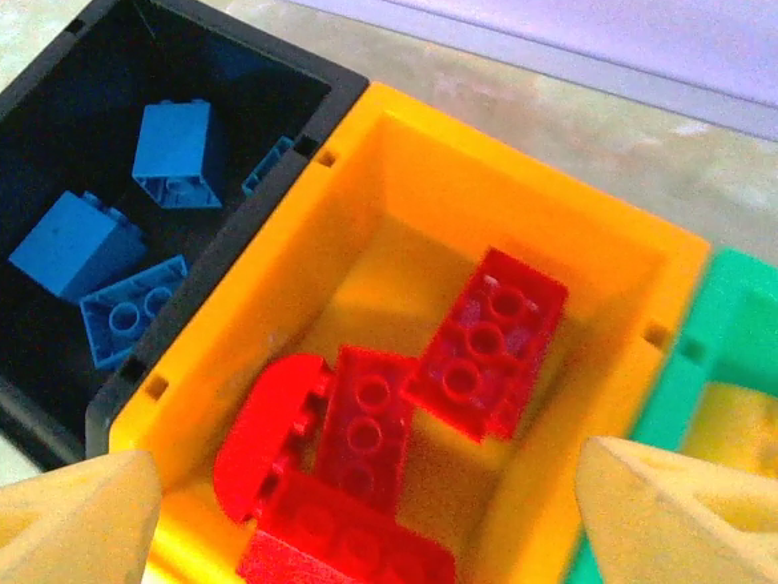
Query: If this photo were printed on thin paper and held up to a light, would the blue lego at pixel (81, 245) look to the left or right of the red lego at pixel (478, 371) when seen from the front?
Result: Left
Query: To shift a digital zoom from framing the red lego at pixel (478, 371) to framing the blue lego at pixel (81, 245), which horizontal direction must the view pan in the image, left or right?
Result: Left
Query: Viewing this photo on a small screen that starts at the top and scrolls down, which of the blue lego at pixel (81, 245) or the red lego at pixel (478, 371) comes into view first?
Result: The blue lego
